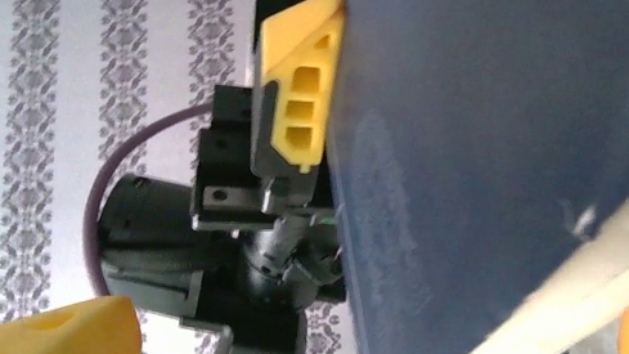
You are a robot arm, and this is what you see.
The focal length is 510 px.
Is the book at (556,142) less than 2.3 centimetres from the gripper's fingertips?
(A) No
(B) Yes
A
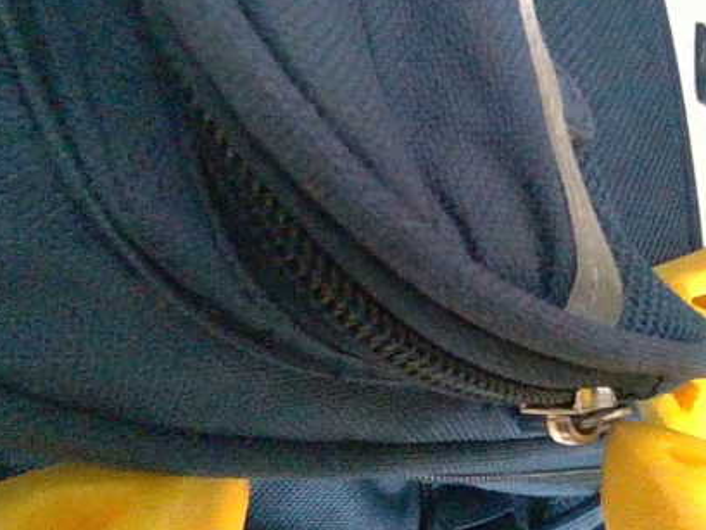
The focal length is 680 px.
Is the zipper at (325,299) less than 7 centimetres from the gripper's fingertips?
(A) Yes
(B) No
A
